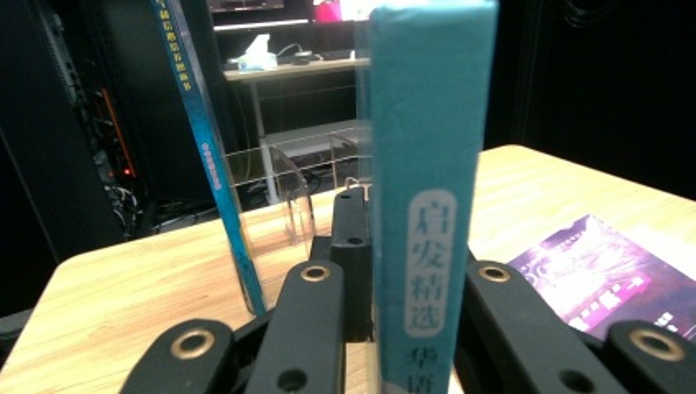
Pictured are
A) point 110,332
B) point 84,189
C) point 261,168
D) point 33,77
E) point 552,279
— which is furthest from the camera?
point 84,189

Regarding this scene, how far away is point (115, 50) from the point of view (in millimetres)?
1597

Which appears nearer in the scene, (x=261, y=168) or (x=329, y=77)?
(x=261, y=168)

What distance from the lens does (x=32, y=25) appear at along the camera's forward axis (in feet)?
3.507

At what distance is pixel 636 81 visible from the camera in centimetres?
121.8

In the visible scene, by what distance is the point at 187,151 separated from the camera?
1.738 m

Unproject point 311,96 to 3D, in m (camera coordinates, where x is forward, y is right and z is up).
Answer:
(2.008, -0.215, 0.576)

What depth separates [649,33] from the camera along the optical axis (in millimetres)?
1157

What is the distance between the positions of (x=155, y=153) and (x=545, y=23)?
186.2 cm

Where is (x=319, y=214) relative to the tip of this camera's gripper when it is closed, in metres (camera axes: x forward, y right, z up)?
(0.420, -0.054, -0.016)

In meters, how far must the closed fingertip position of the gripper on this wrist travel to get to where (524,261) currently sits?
0.265

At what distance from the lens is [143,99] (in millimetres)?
1682

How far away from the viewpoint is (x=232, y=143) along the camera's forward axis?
1.603 meters

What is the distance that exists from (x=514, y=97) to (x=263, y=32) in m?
1.200

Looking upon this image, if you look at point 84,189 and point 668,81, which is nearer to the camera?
point 668,81

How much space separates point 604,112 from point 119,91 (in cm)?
209.0

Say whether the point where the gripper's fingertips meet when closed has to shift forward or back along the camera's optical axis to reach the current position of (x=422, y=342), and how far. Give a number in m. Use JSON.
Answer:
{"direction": "back", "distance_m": 0.057}

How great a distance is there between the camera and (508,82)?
1.494 m

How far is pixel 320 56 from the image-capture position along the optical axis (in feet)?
5.471

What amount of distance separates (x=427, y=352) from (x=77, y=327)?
42.9 centimetres

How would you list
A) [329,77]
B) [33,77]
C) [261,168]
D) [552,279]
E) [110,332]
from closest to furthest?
1. [552,279]
2. [110,332]
3. [261,168]
4. [33,77]
5. [329,77]

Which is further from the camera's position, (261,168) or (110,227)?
(110,227)

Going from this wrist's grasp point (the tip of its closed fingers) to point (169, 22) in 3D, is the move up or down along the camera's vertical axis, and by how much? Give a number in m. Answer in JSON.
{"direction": "up", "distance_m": 0.093}

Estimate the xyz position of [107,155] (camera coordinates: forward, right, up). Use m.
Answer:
(1.673, -1.144, 0.204)

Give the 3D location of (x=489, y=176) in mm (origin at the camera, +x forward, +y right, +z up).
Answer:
(607, 240, 37)

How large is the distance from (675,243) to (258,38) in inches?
57.05

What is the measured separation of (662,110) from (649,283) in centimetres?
125.3
